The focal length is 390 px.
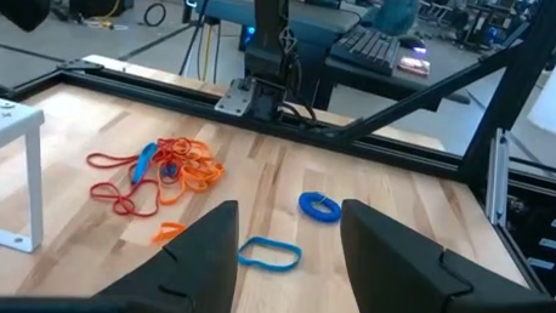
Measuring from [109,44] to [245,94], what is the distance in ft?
11.470

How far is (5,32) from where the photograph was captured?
337.7 cm

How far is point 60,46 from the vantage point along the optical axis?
3.360 metres

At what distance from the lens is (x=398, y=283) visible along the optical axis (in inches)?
2.98

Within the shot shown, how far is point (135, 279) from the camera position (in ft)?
0.203

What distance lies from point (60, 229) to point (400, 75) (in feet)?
2.722

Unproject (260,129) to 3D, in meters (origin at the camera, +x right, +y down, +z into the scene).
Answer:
(-0.031, -0.047, 0.666)

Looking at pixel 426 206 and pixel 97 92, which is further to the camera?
pixel 97 92

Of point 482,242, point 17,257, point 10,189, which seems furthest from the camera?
point 482,242

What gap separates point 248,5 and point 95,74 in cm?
47.2

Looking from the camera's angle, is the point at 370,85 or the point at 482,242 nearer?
the point at 482,242

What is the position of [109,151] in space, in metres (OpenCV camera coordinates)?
(-0.227, -0.008, 0.518)

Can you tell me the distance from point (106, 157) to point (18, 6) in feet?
1.015

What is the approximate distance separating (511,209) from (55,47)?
3673mm

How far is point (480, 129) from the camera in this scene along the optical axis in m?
0.630

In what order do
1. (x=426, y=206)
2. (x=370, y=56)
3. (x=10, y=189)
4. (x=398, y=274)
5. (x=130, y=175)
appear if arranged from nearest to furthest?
(x=398, y=274) < (x=10, y=189) < (x=130, y=175) < (x=426, y=206) < (x=370, y=56)

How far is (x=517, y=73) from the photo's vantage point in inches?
22.80

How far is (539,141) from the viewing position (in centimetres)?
354.8

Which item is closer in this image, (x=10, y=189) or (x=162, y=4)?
(x=10, y=189)

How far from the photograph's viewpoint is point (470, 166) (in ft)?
2.148

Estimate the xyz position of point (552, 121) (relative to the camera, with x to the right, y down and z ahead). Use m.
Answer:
(2.550, -0.325, 3.756)

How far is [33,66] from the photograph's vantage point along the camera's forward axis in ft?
9.467

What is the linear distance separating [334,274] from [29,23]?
0.343m
